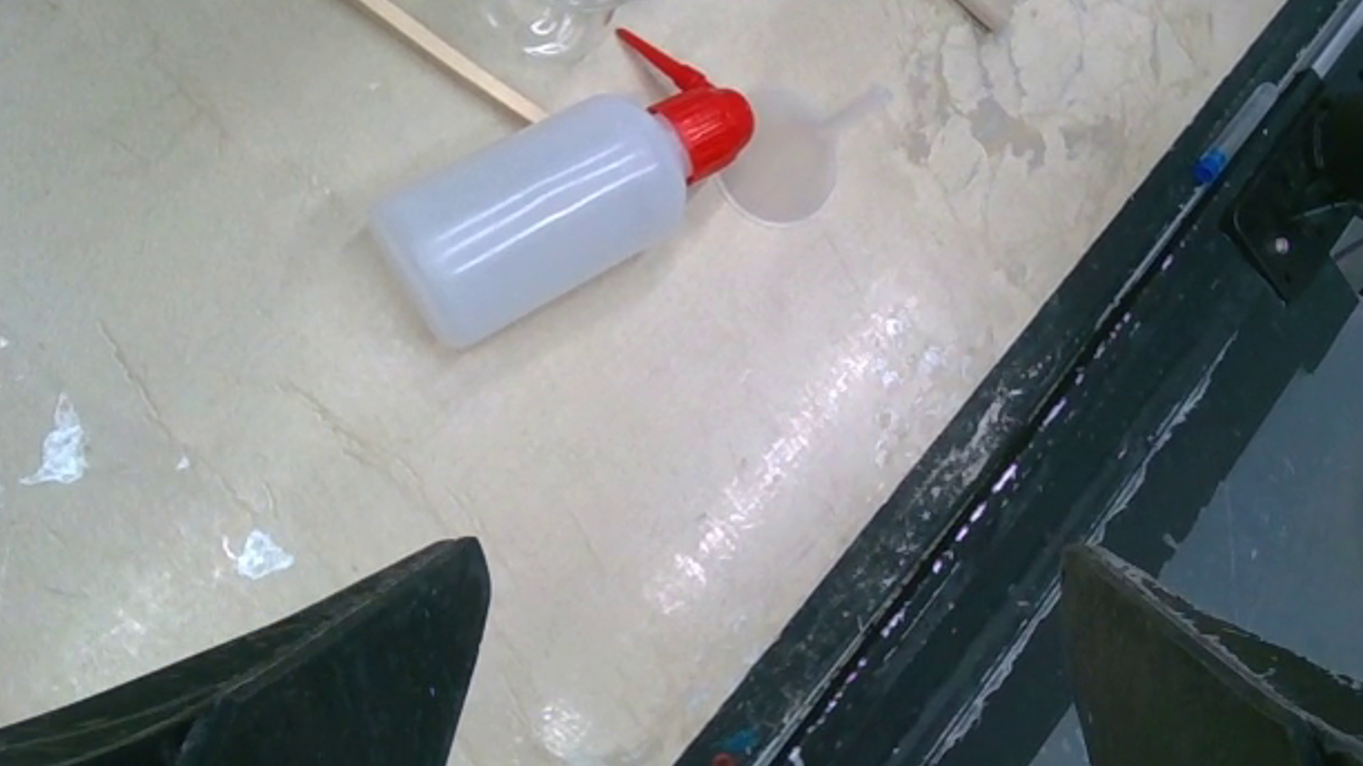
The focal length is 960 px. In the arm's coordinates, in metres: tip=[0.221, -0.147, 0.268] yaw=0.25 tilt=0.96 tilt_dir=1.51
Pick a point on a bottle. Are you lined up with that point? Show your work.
Bottle: at (524, 219)
Going straight down, the gripper lands at: (534, 492)
Gap right in the picture ≈ -0.014 m
Gap up in the picture ≈ 0.096 m
Picture right, in the arm's axes = (cos(yaw), sin(yaw)) = (cos(0.25), sin(0.25)) = (0.969, 0.247)
Picture up, in the arm's axes = (-sin(yaw), cos(yaw)) = (-0.247, 0.969)
Move = gap right * picture right + gap up * picture up = -0.014 * (0.969, 0.247) + 0.096 * (-0.247, 0.969) = (-0.037, 0.090) m
Goal = tip + move = (0.221, -0.147) + (-0.037, 0.090) = (0.184, -0.057) m
Distance to move = sqrt((-0.037)^2 + 0.090^2) = 0.097 m
Lined up (within 0.02 m)? 0.097 >= 0.02, so no
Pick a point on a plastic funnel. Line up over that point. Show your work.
Plastic funnel: at (780, 179)
Going straight down, the gripper lands at: (534, 492)
Gap right in the picture ≈ 0.104 m
Gap up in the picture ≈ 0.140 m
Picture right, in the arm's axes = (cos(yaw), sin(yaw)) = (cos(0.25), sin(0.25)) = (0.969, 0.247)
Picture up, in the arm's axes = (-sin(yaw), cos(yaw)) = (-0.247, 0.969)
Move = gap right * picture right + gap up * picture up = 0.104 * (0.969, 0.247) + 0.140 * (-0.247, 0.969) = (0.066, 0.161) m
Goal = tip + move = (0.221, -0.147) + (0.066, 0.161) = (0.287, 0.014) m
Distance to move = sqrt(0.066^2 + 0.161^2) = 0.174 m
Lined up already (within 0.02 m)? 0.174 >= 0.02, so no
